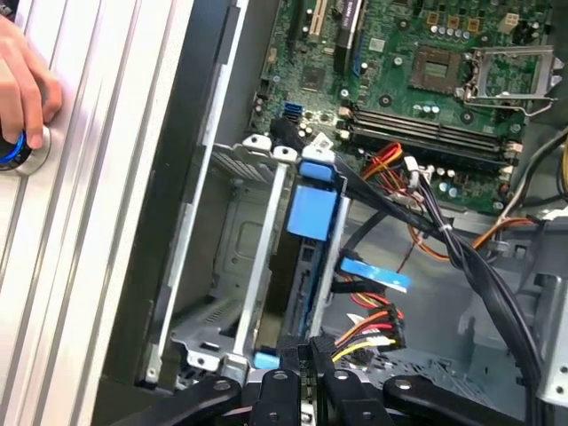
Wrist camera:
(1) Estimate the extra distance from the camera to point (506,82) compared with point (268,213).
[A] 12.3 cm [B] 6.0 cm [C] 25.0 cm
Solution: A
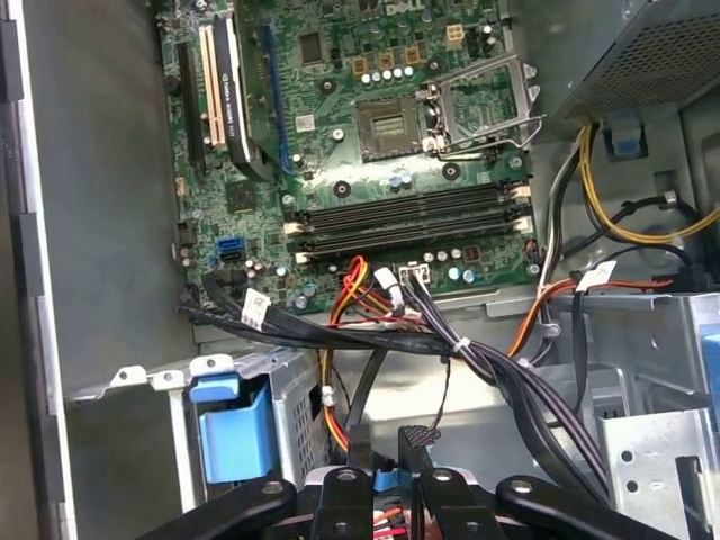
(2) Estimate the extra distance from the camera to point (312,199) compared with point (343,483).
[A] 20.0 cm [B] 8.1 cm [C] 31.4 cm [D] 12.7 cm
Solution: A
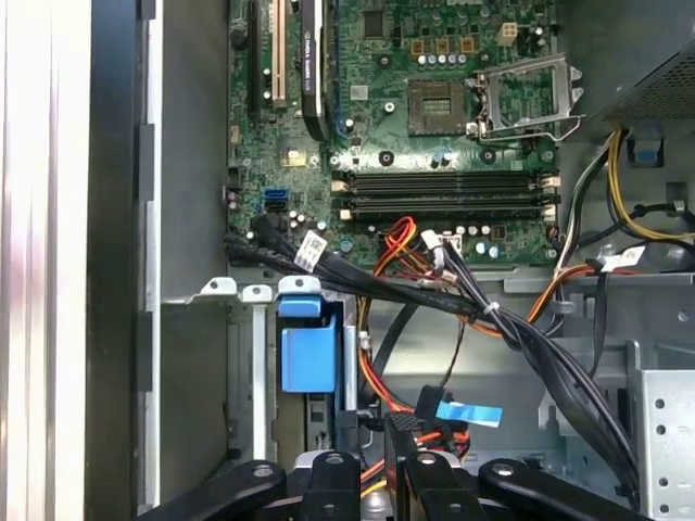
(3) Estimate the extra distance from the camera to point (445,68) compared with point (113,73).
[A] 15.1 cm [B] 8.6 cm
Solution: A
